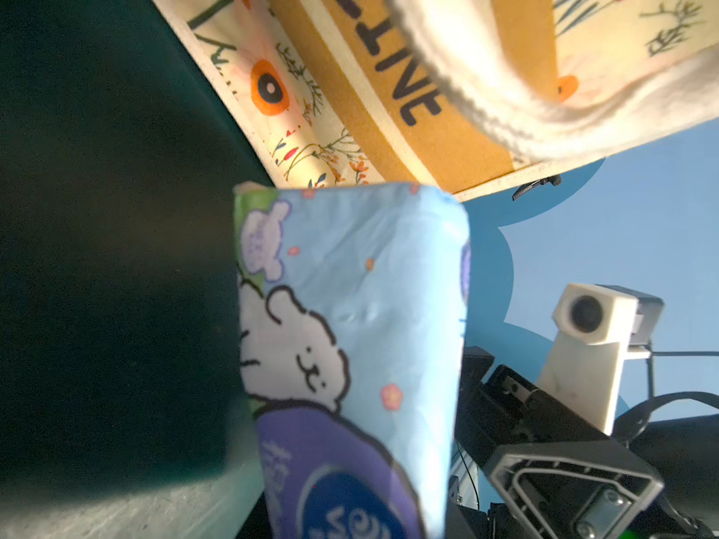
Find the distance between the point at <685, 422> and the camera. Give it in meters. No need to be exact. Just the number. 0.22
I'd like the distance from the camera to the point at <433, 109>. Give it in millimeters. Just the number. 146
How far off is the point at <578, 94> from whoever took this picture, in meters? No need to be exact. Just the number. 0.13
